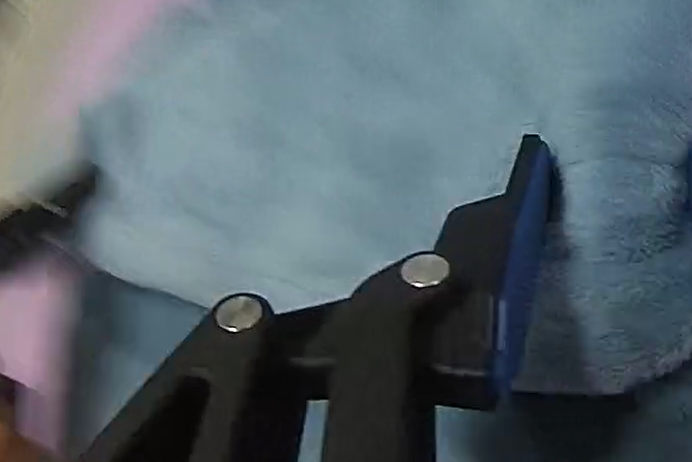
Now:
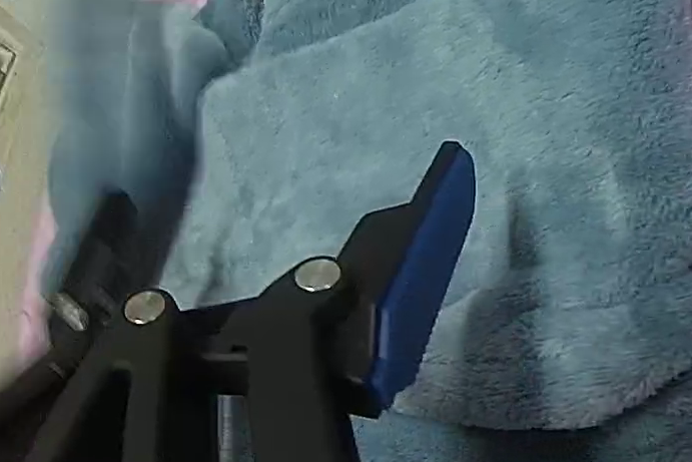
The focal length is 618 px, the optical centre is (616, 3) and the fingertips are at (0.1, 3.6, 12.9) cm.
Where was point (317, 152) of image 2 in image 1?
[351, 93]
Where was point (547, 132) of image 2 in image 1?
[595, 82]
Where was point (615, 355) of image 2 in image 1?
[649, 317]
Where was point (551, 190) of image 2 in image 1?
[596, 140]
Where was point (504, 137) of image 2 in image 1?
[550, 86]
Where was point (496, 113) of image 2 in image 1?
[543, 62]
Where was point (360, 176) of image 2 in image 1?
[394, 120]
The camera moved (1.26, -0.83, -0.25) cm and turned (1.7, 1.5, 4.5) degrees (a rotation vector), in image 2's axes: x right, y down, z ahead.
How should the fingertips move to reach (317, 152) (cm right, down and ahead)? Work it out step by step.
Same point in image 1: (351, 93)
Lens distortion: too large to triangulate
Depth ≈ 18.3 cm
Right of the camera ≈ -9.9 cm
Down from the camera ≈ 4.9 cm
From the fingertips = (right, down, depth) - fingertips = (-9.9, 4.9, 18.3) - (0.1, 3.6, 12.9) = (-10.0, 1.3, 5.4) cm
Would closing now pinch that exact spot? no
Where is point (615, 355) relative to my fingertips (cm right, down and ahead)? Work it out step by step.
Same point in image 1: (649, 317)
Lens distortion: too large to triangulate
Depth ≈ 11.1 cm
Right of the camera ≈ 0.0 cm
Down from the camera ≈ 7.1 cm
From the fingertips = (right, down, depth) - fingertips = (0.0, 7.1, 11.1) - (0.1, 3.6, 12.9) = (-0.1, 3.5, -1.8) cm
Would closing now pinch that exact spot? no
